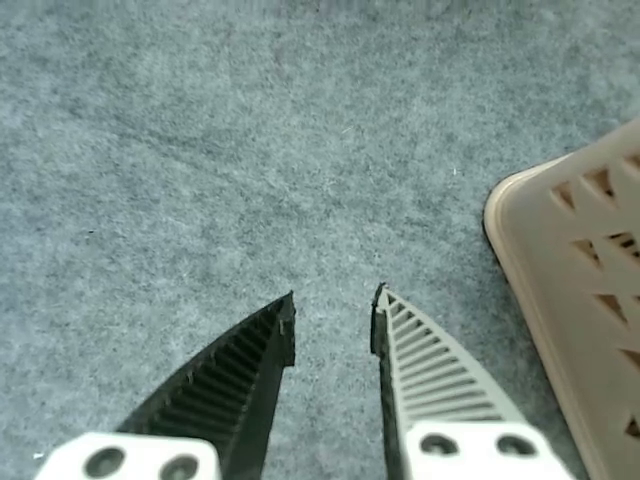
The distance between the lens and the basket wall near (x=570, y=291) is 134 mm.
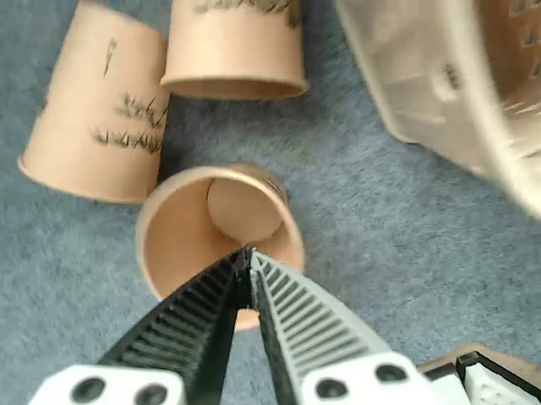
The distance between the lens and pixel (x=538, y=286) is 235 mm.
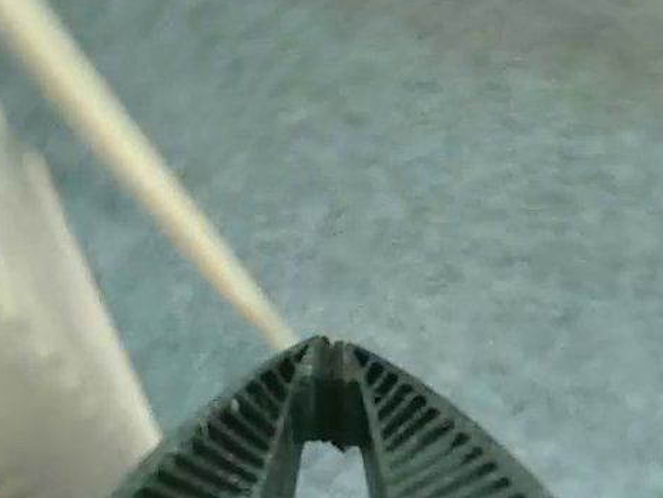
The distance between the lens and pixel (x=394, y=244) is 247 mm.
